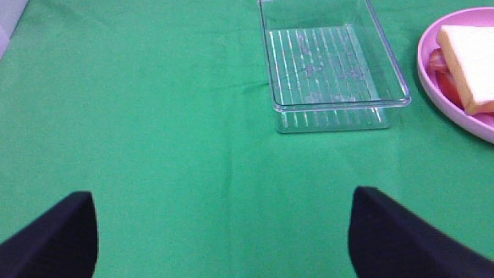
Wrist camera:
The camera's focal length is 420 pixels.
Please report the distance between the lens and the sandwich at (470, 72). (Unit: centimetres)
41.8 centimeters.
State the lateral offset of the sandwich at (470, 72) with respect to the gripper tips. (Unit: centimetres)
25.1 centimeters to the right.
